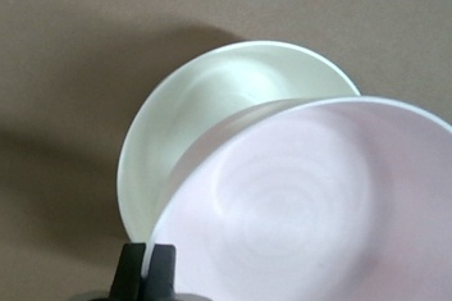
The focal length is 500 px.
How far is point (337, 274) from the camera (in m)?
0.191
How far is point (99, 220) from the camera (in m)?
0.247
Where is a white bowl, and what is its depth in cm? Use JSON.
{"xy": [236, 77], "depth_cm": 23.3}
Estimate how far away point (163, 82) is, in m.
0.228
